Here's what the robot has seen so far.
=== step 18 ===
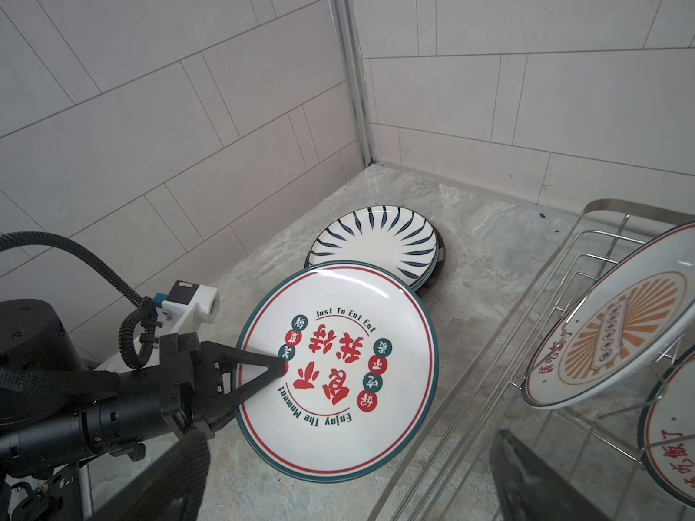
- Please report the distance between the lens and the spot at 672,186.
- 0.390 metres
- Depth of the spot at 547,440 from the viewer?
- 0.273 metres
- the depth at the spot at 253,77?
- 0.548 metres
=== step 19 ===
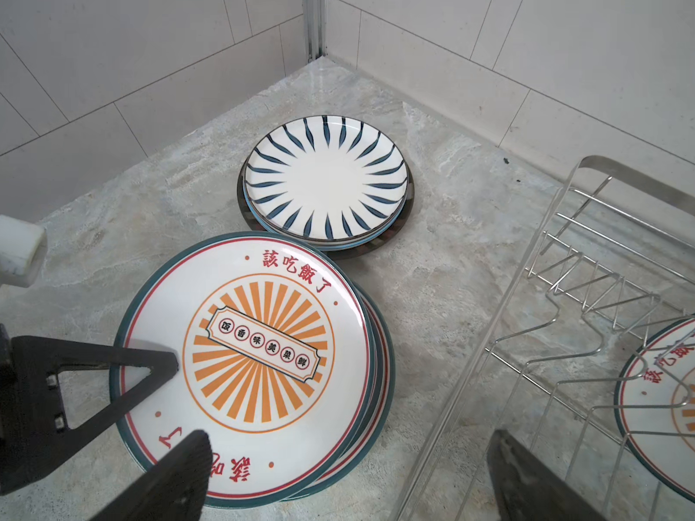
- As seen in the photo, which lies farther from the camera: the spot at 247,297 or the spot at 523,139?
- the spot at 523,139
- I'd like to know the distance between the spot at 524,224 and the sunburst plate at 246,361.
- 0.379 metres
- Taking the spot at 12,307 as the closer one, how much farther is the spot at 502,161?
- 0.157 metres
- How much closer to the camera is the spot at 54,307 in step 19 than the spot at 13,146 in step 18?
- 0.080 metres
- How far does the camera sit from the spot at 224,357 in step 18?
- 0.269 metres
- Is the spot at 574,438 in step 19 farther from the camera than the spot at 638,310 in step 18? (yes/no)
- yes
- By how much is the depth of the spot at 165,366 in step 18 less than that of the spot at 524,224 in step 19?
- 0.172 metres
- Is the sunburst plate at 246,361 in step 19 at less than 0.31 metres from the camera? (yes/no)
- yes
